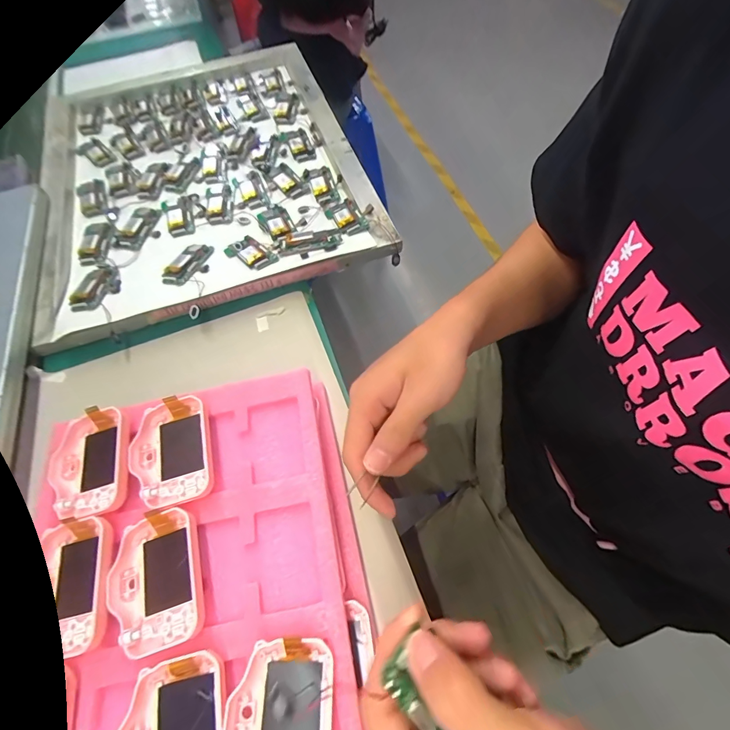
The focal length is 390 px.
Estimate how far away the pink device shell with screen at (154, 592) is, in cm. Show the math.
Opposite edges: (147, 513), (161, 651)
True size ≈ 9.6 cm
Size in the image = √((161 − 147)² + (651 − 513)²) = 139 px
Distance from the camera = focal length × true size ÷ size in the image = 390 × 9.6 ÷ 139 = 26.9 cm
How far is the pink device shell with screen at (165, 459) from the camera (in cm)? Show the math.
Opposite edges: (169, 396), (169, 507)
True size ≈ 8.8 cm
Size in the image = 507 − 396 = 111 px
Distance from the camera = focal length × true size ÷ size in the image = 390 × 8.8 ÷ 111 = 30.9 cm
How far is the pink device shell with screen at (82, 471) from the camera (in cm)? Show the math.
Opposite edges: (87, 409), (86, 517)
True size ≈ 8.6 cm
Size in the image = √((87 − 86)² + (517 − 409)²) = 108 px
Distance from the camera = focal length × true size ÷ size in the image = 390 × 8.6 ÷ 108 = 31.1 cm
